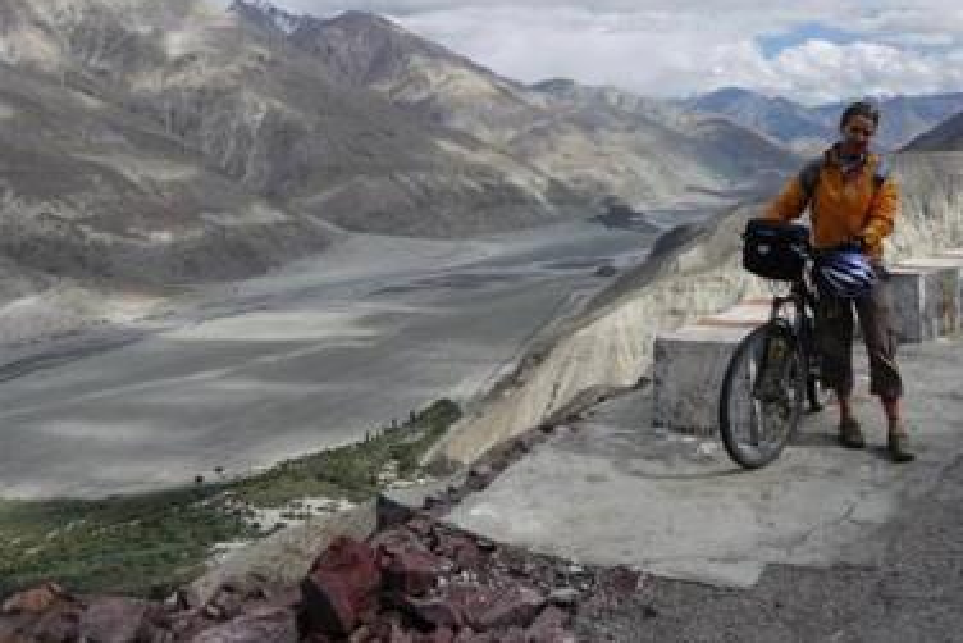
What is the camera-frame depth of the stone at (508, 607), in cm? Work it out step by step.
Opposite edges: (476, 614), (545, 603)
True size parallel to the image plane ≈ 32.6 cm
Apparent size = √((545 − 476)² + (614 − 603)²) = 70 px
Focal length ≈ 1310 px
Depth = focal length × true size / apparent size = 1310 × 32.6 / 70 = 610.1 cm
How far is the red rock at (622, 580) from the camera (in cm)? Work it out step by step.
Opposite edges: (606, 580), (643, 580)
True size parallel to the image plane ≈ 18.8 cm
Apparent size = 643 − 606 = 37 px
Depth = focal length × true size / apparent size = 1310 × 18.8 / 37 = 665.6 cm
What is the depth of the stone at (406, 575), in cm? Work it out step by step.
Opposite edges: (383, 572), (437, 572)
True size parallel to the image plane ≈ 26.0 cm
Apparent size = 437 − 383 = 54 px
Depth = focal length × true size / apparent size = 1310 × 26.0 / 54 = 630.7 cm
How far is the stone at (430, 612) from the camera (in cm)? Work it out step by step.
Opposite edges: (399, 610), (462, 614)
True size parallel to the image plane ≈ 29.0 cm
Apparent size = √((462 − 399)² + (614 − 610)²) = 63 px
Depth = focal length × true size / apparent size = 1310 × 29.0 / 63 = 603.0 cm
